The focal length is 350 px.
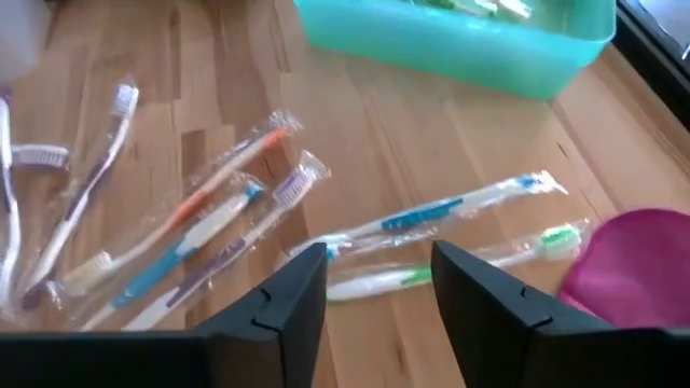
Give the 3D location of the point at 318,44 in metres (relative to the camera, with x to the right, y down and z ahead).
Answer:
(-0.032, -0.142, 0.334)

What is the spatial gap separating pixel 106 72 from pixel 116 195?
0.139 m

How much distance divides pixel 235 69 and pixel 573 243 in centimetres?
31.3

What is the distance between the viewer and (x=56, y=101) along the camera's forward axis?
0.309 m

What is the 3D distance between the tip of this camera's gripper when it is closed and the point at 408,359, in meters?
0.133

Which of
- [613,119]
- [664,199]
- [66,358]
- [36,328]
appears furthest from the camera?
[613,119]

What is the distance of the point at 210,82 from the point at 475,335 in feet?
1.036

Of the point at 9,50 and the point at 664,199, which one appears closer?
the point at 664,199

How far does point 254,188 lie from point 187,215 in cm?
5.2

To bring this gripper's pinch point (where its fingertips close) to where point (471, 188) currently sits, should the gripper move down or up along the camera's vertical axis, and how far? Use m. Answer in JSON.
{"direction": "up", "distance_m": 0.022}

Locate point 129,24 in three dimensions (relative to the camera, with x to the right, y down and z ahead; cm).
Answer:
(-22.9, -17.4, 35.6)

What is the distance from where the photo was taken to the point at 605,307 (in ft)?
0.722

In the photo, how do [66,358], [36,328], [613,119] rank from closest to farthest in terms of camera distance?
1. [66,358]
2. [36,328]
3. [613,119]

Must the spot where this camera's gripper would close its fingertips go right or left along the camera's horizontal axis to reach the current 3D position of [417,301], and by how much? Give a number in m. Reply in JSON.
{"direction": "right", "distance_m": 0.032}

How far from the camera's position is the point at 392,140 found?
0.936 feet

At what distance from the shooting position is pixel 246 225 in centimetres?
25.0

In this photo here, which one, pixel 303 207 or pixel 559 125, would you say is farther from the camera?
pixel 559 125

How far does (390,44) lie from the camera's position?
30.3 cm

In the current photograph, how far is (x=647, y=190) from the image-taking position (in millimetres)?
262

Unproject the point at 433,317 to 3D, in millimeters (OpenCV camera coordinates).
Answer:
(52, 79, 222)

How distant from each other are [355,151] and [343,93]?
0.063m

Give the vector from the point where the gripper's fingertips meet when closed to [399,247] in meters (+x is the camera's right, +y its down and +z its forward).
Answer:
(0.022, 0.019, 0.135)

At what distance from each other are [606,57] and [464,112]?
0.516 feet

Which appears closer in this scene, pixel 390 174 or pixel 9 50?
pixel 390 174

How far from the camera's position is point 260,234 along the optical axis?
247 mm

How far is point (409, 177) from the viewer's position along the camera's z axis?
27.0cm

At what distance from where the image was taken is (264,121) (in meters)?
0.294
